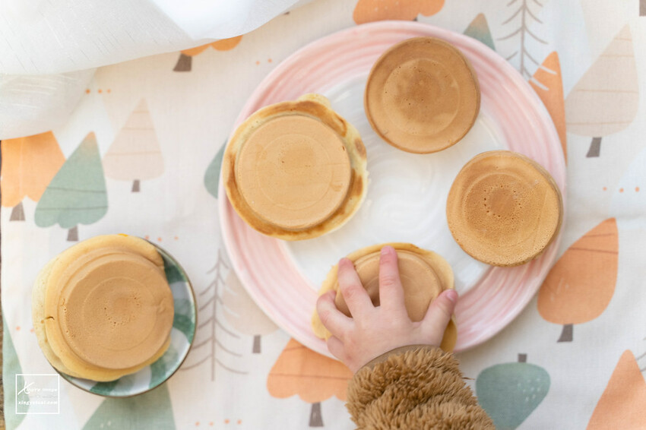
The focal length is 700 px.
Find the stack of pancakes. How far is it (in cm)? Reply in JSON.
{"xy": [103, 308], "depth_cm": 39.4}
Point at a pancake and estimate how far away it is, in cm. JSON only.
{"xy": [295, 169], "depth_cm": 39.9}
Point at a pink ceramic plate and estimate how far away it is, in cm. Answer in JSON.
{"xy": [349, 67], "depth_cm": 41.6}
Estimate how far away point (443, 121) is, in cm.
39.4
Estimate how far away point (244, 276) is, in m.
0.41
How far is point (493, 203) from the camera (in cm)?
38.9
